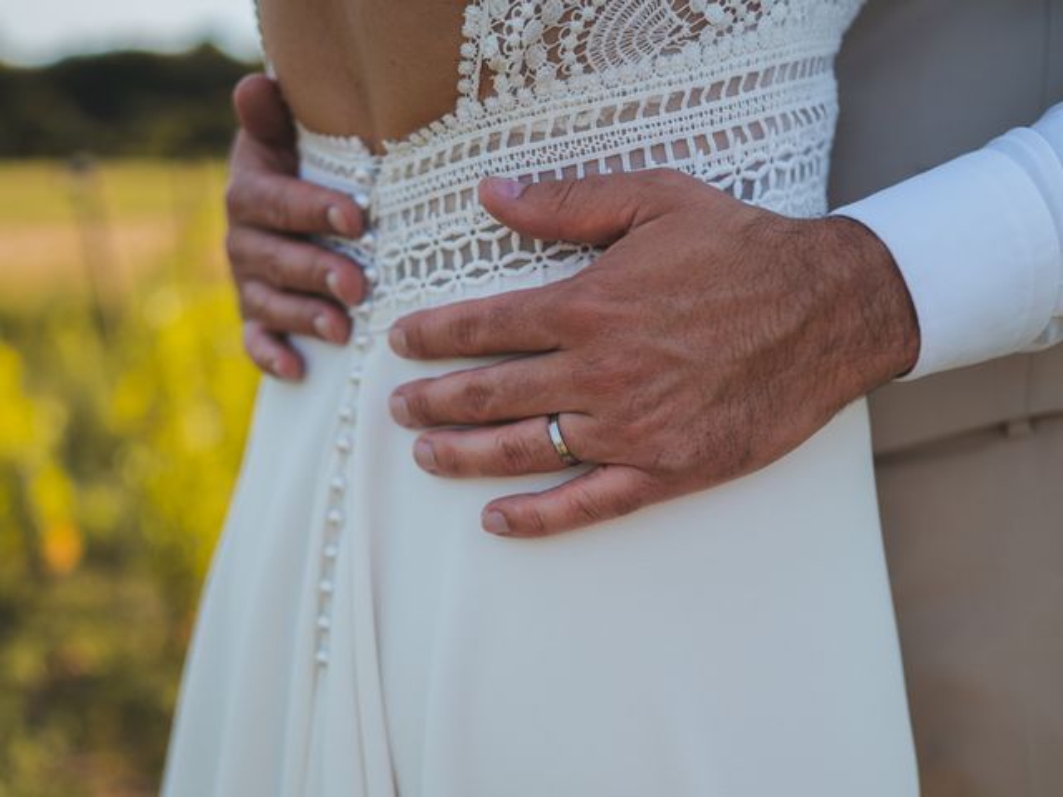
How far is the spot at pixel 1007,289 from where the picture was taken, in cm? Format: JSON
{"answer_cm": 56.5}
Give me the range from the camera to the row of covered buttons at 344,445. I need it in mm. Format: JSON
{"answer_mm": 627}
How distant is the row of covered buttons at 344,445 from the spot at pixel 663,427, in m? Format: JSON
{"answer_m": 0.137}
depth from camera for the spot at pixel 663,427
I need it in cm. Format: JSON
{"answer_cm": 55.7}
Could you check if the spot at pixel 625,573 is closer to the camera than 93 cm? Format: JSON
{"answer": true}
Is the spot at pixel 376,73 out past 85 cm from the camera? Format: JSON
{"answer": false}
